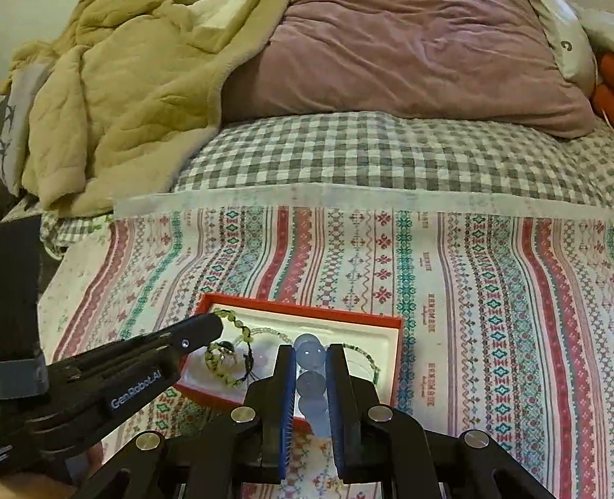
farther from camera: the surface at 366,365 or the surface at 211,298?
The surface at 211,298
Give the depth of the surface at 247,424 relative to the camera. (in centimeters) No need to be exact.
7 cm
Between the surface at 444,61 and the surface at 504,185, which is at greater depth?
The surface at 444,61
which one closer to camera, the surface at 451,475 or the surface at 500,264?
The surface at 451,475
Estimate the distance that separates the surface at 500,264 and the surface at 504,185. (in centimeters) No need to be exact.
13 cm
how far apart the surface at 444,61 and the surface at 211,298
(in centimeters) No need to be exact.
58 cm
